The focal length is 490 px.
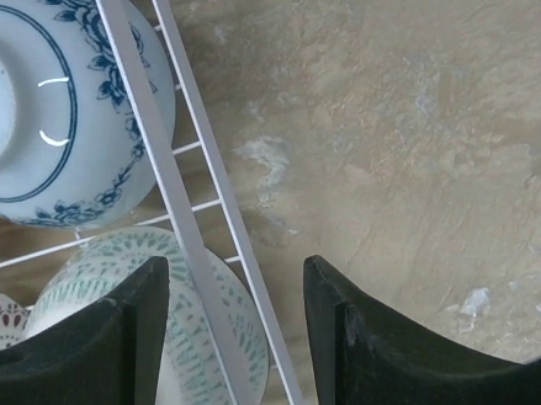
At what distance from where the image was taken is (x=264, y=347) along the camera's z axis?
0.684ft

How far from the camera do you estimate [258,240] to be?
10.24 inches

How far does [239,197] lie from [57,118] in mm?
109

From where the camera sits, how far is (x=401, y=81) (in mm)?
231

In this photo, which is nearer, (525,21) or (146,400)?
(146,400)

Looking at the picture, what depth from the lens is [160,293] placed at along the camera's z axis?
13.0 cm

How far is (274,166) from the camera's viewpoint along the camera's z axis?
0.252 metres

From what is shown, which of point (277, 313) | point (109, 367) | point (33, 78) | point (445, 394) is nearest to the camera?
point (445, 394)

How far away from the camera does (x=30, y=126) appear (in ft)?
0.559

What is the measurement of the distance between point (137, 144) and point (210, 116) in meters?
0.070

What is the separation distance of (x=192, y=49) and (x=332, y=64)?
0.240ft

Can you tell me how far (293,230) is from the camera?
0.835 feet

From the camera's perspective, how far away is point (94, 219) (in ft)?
0.691

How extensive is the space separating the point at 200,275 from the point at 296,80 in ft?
0.374

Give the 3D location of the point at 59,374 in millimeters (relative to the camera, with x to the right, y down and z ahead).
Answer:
(-28, 23, 62)

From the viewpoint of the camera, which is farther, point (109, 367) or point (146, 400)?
point (146, 400)

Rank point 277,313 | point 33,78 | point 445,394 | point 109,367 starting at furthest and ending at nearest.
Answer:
1. point 277,313
2. point 33,78
3. point 109,367
4. point 445,394

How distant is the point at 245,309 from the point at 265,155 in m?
0.085

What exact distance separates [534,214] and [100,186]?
0.629 ft

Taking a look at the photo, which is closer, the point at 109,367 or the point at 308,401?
the point at 109,367

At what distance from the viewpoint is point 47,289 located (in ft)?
0.658

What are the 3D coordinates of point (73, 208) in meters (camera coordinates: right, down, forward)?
(-0.082, 0.003, 0.195)

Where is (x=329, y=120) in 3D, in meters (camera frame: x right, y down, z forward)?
(0.029, -0.040, 0.241)
